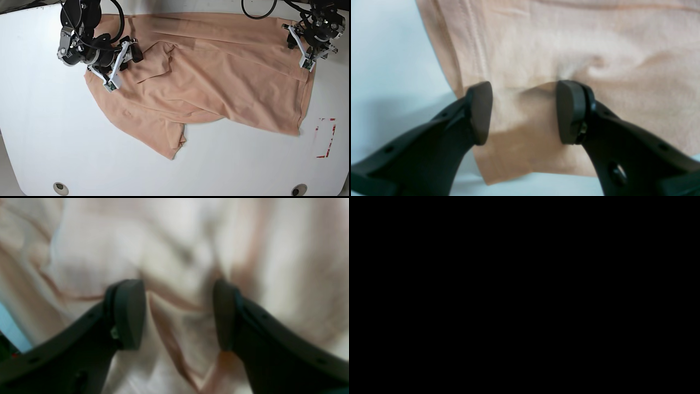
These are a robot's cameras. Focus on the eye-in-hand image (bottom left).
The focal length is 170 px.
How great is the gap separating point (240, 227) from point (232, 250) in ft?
0.062

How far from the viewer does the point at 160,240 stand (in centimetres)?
10.5

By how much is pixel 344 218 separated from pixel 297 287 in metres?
0.052

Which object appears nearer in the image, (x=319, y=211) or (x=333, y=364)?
(x=333, y=364)

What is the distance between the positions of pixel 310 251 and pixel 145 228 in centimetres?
9.9

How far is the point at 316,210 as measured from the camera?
0.325 feet

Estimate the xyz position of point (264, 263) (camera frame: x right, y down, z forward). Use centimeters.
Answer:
(5.2, -1.9, 9.5)

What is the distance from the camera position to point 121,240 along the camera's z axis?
0.357ft

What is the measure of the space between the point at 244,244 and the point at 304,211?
40 millimetres

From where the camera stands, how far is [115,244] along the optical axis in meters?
0.108

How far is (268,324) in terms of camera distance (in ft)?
0.225

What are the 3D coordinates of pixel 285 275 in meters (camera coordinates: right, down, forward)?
(0.064, -0.012, 0.095)

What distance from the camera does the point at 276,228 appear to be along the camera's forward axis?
97 mm

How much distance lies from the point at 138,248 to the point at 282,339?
0.090 meters

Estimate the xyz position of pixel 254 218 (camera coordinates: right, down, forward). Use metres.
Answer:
(0.051, -0.049, 0.106)

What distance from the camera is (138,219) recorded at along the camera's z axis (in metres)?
0.115

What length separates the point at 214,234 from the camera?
0.357ft

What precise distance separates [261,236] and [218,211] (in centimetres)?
3.1

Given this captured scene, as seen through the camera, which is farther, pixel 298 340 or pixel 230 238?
pixel 230 238

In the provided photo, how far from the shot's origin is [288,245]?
92 mm
